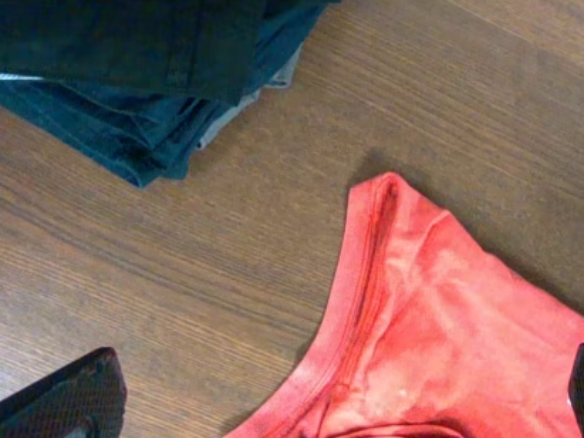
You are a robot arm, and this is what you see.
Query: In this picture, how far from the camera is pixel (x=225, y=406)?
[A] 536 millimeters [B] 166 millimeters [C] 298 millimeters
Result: C
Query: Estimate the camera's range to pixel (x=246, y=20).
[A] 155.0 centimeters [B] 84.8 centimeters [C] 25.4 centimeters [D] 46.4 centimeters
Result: C
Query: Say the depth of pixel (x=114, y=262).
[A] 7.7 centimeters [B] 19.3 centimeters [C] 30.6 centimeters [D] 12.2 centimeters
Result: C
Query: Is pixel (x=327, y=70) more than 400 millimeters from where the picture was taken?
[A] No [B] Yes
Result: A
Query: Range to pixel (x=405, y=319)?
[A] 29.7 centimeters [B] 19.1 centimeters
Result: A
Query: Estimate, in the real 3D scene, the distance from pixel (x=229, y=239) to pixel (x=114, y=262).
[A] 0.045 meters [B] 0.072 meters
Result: B
